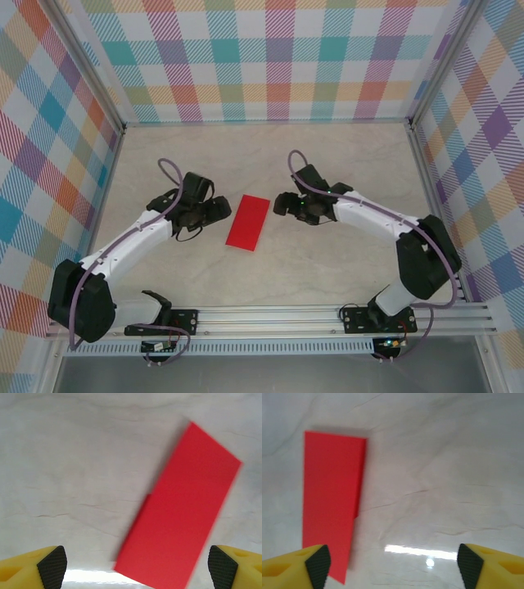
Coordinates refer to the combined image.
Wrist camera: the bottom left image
[request] remaining fingertip advance to the red sheet at column 179, row 518?
1) 5 inches
2) 3 inches
[reply] 1) 5 inches
[request] What side-to-side motion aligns the claw with the red sheet at column 179, row 518?
1) right by 2 inches
2) left by 2 inches
[reply] 1) right by 2 inches
